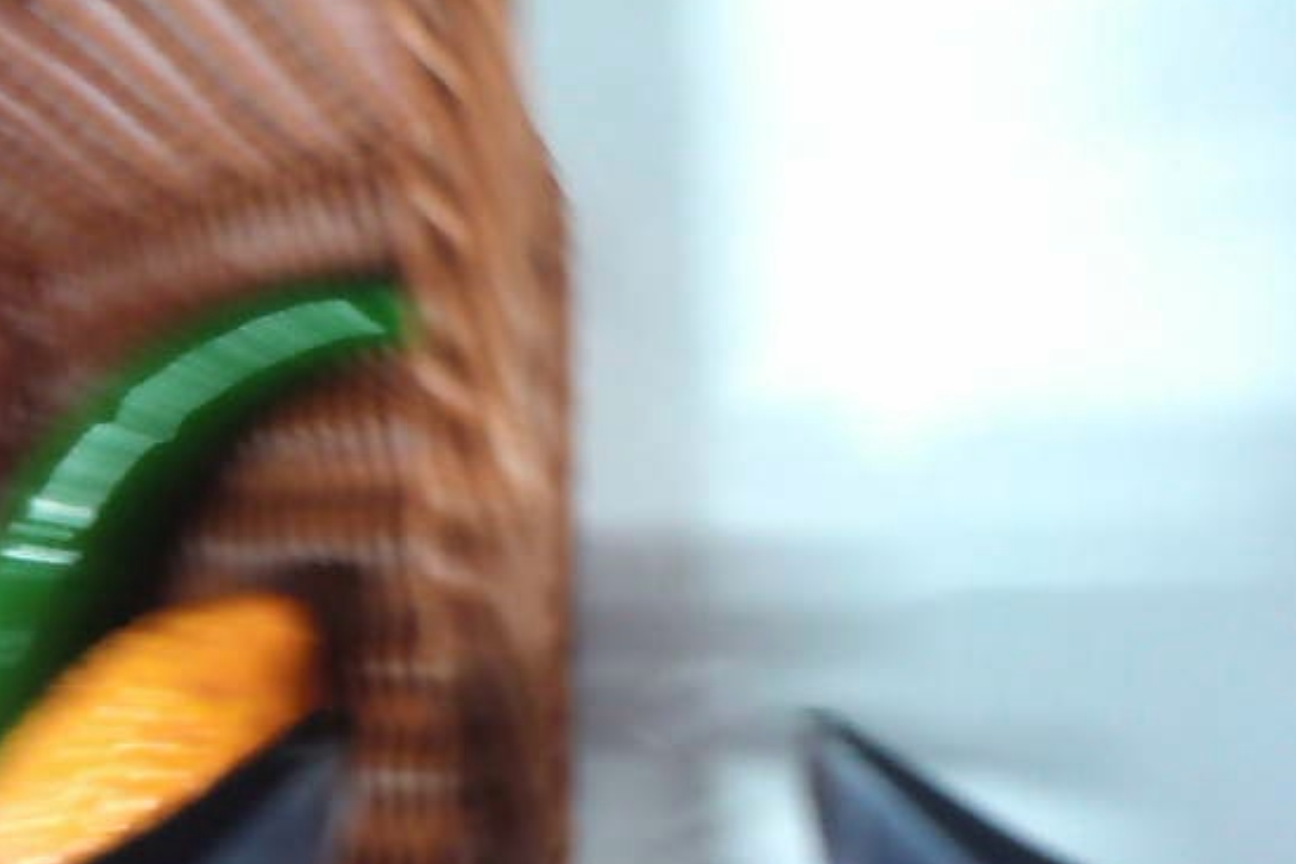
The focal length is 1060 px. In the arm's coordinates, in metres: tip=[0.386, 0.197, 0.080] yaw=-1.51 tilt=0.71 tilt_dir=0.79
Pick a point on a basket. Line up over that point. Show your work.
Basket: at (64, 161)
Spot straight below the gripper: (576, 738)
Offset right in the picture ~ -0.132 m
Offset up in the picture ~ 0.114 m
Picture right, in the arm's axes = (cos(yaw), sin(yaw)) = (cos(-1.51), sin(-1.51)) = (0.061, -0.998)
Picture up, in the arm's axes = (-sin(yaw), cos(yaw)) = (0.998, 0.061)
Move = offset right * picture right + offset up * picture up = -0.132 * (0.061, -0.998) + 0.114 * (0.998, 0.061) = (0.106, 0.139) m
New position = tip + move = (0.386, 0.197) + (0.106, 0.139) = (0.492, 0.336) m
Length of the move = sqrt(0.106**2 + 0.139**2) = 0.175 m
Lined up before the move (within 0.02 m)? 0.175 >= 0.02, so no
